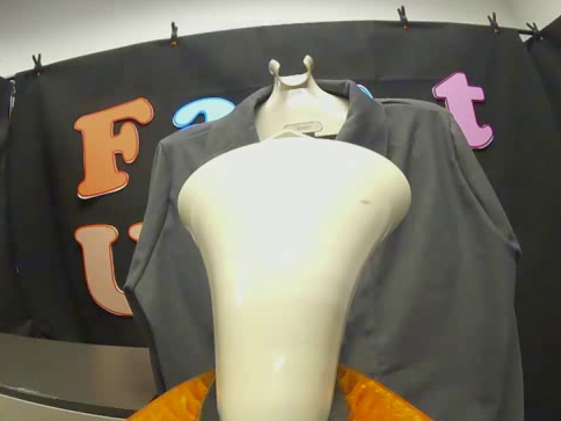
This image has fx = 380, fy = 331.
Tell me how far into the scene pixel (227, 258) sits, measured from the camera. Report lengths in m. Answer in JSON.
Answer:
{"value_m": 0.125}
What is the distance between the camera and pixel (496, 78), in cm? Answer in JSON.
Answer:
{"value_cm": 117.5}
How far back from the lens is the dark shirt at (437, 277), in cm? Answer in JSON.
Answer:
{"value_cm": 44.3}
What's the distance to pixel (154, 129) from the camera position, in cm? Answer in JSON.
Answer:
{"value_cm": 123.3}
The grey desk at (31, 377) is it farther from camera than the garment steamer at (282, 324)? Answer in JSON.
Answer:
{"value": true}
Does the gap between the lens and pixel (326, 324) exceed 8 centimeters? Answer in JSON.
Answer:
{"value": true}
